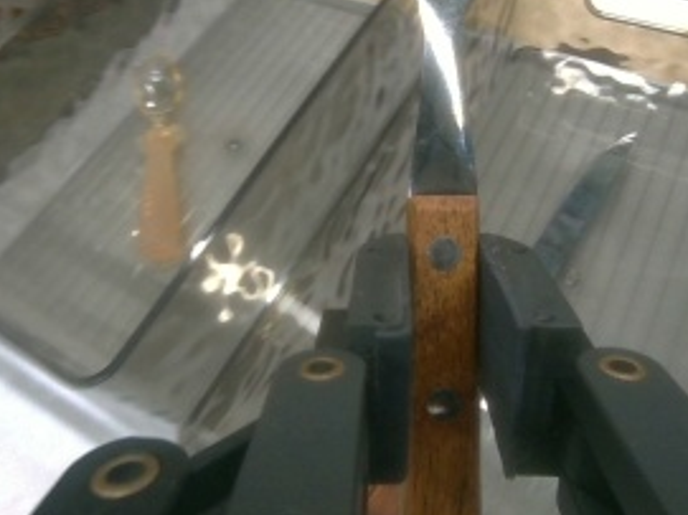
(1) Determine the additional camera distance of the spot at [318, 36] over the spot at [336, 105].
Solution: 0.110 metres.
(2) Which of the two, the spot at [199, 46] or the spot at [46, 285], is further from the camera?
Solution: The spot at [199, 46].
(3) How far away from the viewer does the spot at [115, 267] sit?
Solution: 0.276 metres.
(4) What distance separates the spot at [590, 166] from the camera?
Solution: 0.253 metres.
